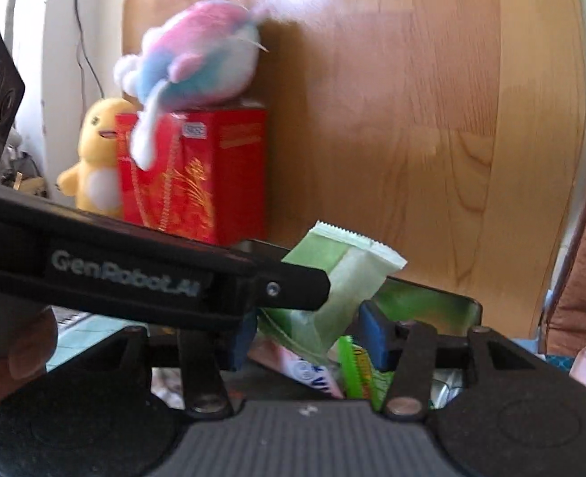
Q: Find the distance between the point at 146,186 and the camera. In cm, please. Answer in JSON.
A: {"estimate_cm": 40.8}
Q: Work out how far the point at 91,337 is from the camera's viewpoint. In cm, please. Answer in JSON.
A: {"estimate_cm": 25.5}
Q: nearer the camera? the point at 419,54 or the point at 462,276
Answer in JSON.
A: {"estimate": "point at 419,54"}
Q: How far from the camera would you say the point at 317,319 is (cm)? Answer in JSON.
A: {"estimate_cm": 13.5}
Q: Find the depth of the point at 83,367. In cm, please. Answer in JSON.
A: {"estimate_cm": 6.4}
